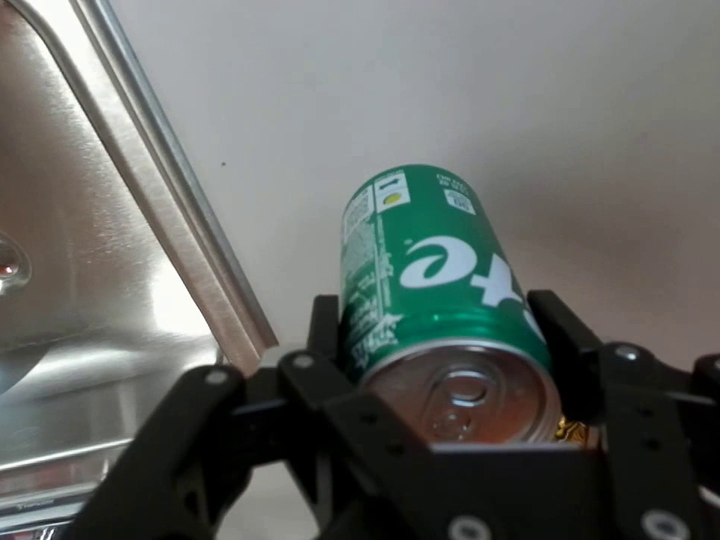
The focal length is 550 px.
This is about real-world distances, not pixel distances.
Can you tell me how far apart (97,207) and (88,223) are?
0.018 m

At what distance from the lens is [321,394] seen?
4.28 inches

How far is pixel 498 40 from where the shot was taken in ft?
0.772

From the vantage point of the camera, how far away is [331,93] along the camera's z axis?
24.7 cm

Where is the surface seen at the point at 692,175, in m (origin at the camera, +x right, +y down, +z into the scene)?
(0.160, -0.045, 0.274)

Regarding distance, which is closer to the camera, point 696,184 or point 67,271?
point 696,184

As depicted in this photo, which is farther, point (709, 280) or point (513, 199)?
point (709, 280)

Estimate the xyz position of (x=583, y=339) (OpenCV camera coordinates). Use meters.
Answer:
(0.054, 0.017, 0.136)

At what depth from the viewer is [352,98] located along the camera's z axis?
248mm

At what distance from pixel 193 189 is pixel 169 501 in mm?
210

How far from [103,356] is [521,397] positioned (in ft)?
1.333

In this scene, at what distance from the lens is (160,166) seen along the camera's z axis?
0.261 metres

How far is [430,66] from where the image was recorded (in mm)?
241

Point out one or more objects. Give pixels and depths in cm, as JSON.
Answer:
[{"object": "can", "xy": [421, 240], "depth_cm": 15.4}]

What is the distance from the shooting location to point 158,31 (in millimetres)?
229

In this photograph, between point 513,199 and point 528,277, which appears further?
point 528,277

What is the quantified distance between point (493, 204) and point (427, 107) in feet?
0.203

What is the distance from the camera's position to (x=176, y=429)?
98mm
